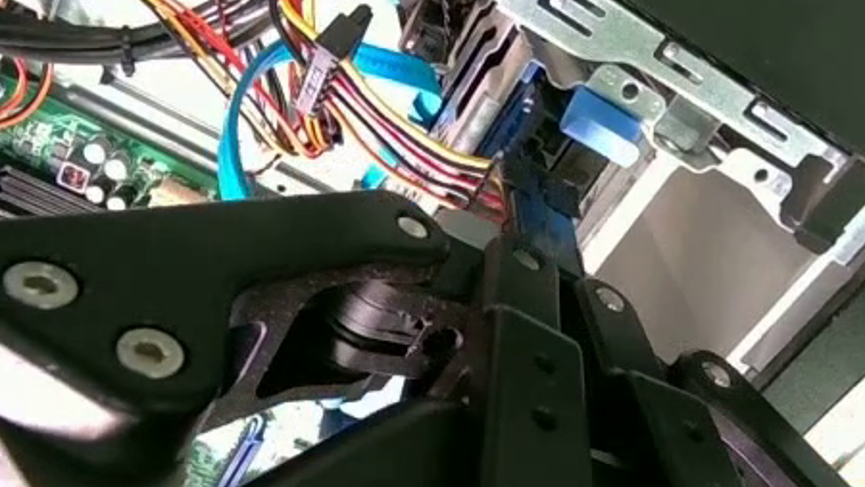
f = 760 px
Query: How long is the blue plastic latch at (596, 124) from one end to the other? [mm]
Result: 17 millimeters
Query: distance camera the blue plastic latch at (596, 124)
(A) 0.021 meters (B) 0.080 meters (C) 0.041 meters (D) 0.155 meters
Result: D
